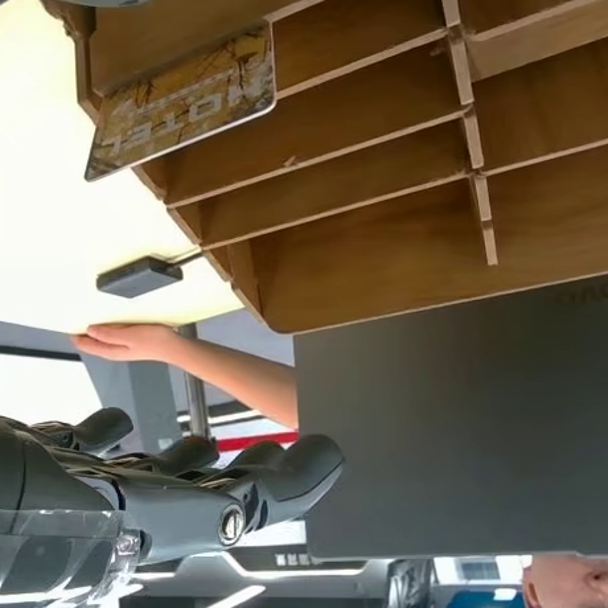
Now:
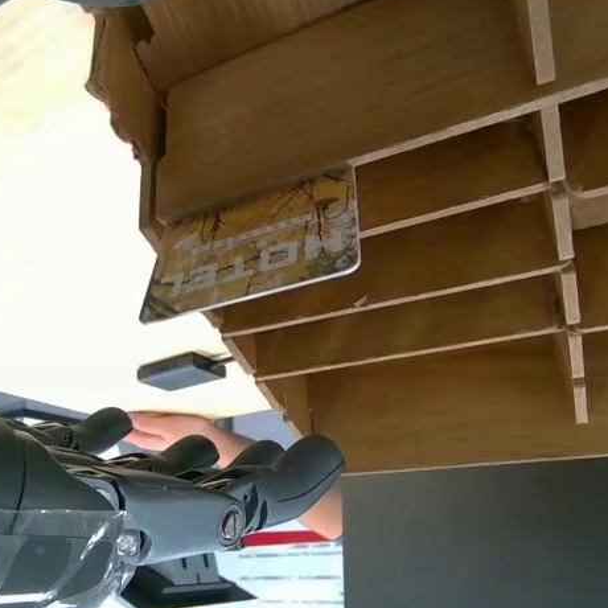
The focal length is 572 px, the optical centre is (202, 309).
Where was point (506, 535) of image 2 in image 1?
[438, 382]
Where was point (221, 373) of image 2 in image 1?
[178, 275]
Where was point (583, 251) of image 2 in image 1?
[483, 95]
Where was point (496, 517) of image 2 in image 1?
[429, 368]
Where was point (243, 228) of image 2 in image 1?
[173, 89]
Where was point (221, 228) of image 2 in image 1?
[153, 91]
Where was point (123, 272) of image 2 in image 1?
[71, 175]
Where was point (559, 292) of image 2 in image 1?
[464, 138]
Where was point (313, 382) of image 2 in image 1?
[257, 250]
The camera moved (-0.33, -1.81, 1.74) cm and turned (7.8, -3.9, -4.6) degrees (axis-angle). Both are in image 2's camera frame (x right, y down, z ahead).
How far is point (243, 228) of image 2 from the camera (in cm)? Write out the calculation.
Same point in image 1: (173, 89)
Lens distortion: small
With the camera's turn undone = (173, 89) rotated by (-7.8, 3.9, 4.6) degrees = (226, 174)
Disparity in y = 174 - 228 = -54 px
Pixels from centre = 174 - 309 = -135 px
Depth = (focal length * move down - pixels from centre * move ahead) / disparity = (572 * (-1.81) - (-135) * 1.74) / (-54) = (-1035.32 - (-234.9)) / (-54) = -800.42 / (-54) = 14.8 cm
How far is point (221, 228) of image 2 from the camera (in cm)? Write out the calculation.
Same point in image 1: (153, 91)
Lens distortion: small
With the camera's turn undone = (153, 91) rotated by (-7.8, 3.9, 4.6) degrees = (207, 175)
Disparity in y = 175 - 228 = -53 px
Pixels from centre = 175 - 309 = -134 px
Depth = (focal length * move down - pixels from centre * move ahead) / disparity = (572 * (-1.81) - (-134) * 1.74) / (-53) = (-1035.32 - (-233.16)) / (-53) = -802.16 / (-53) = 15.1 cm
